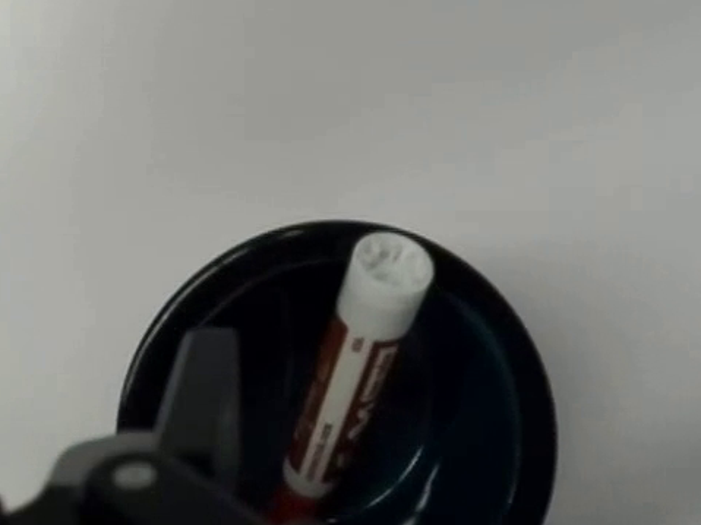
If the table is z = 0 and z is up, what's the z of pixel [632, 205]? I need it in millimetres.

about 0 millimeters

